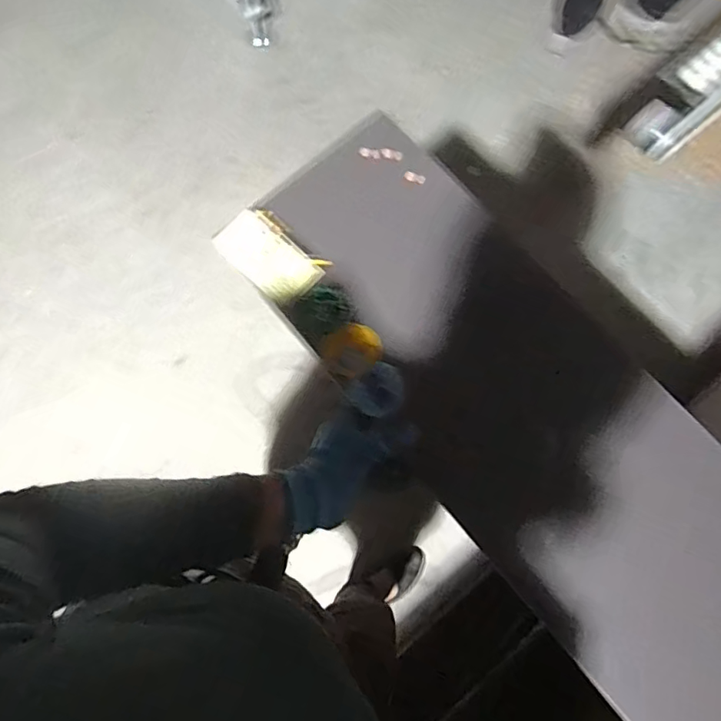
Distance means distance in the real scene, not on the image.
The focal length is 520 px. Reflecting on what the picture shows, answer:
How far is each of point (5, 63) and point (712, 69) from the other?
1992 millimetres

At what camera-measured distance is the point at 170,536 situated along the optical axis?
1.283ft

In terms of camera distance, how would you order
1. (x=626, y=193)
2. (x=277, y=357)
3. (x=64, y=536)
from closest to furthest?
(x=64, y=536)
(x=277, y=357)
(x=626, y=193)

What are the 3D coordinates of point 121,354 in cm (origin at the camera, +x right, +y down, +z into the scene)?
(-70.4, -1.7, 152.7)

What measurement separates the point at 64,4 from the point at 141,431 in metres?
1.46

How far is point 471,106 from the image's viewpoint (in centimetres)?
170.9

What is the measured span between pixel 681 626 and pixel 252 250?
67.2cm

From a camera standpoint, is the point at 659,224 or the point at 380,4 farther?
the point at 380,4

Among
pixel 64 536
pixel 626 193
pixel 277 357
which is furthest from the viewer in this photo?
pixel 626 193

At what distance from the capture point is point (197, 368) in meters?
1.49

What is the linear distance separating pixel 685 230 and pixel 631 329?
0.35m

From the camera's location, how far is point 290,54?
1.71 m

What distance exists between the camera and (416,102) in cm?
170.5

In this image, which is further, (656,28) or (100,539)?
(656,28)

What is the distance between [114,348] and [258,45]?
1.10m

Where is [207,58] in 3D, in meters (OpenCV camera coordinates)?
(-0.515, -1.014, 1.721)

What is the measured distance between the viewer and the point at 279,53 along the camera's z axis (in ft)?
5.60

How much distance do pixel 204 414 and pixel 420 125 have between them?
1.15 metres

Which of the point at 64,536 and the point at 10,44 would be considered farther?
the point at 10,44

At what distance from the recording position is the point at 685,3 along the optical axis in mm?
1567

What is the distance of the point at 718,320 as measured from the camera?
56.58 inches

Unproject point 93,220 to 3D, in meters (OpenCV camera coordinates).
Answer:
(-0.833, -0.437, 1.606)

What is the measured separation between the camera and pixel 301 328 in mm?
538
